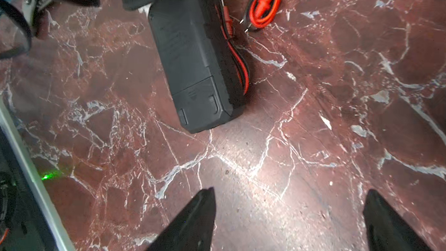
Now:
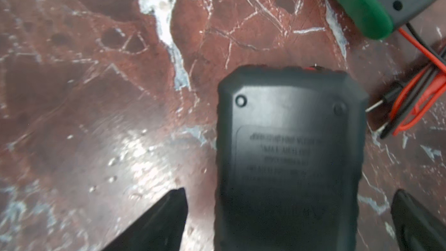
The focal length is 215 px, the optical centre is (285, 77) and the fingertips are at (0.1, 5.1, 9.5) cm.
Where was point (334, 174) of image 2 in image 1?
[187, 25]
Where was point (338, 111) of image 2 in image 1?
out of view
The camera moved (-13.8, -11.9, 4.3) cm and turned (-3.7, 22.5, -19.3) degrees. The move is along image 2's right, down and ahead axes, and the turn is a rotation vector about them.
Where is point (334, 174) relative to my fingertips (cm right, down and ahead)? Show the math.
Match in image 1: (187, 25)
Lens distortion: small
Corrected for the turn = (187, 25) rotated by (3.7, -22.5, 19.3) degrees = (89, -65)
Parallax in x = 89 - 334 = -245 px
Pixels from centre = 89 - 285 = -196 px
Depth = (focal length * move right - pixels from centre * move ahead) / parallax = (215 * (-13.8) - (-196) * 4.3) / (-245) = (-2967 - (-842.8)) / (-245) = -2124.2 / (-245) = 8.7 cm
Right of the camera ≈ 2.0 cm
Down from the camera ≈ 3.6 cm
Offset = (right, down, depth) - fingertips = (2.0, 3.6, 8.7) - (0.1, 5.1, 9.5) = (1.9, -1.5, -0.8) cm
Between the fingers? maybe
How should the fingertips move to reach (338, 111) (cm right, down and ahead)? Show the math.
Match in image 1: out of view, so can't triangulate
Estimated depth ≈ 8.8 cm
Right of the camera = (x - centre x) * depth / focal length = (338 - 285) * 8.8 / 215 = 2.2 cm
Down from the camera = (y - centre y) * depth / focal length = (111 - 77) * 8.8 / 215 = 1.4 cm
Offset = (right, down, depth) - fingertips = (2.2, 1.4, 8.8) - (0.1, 5.1, 9.5) = (2.1, -3.7, -0.7) cm
Between the fingers? no
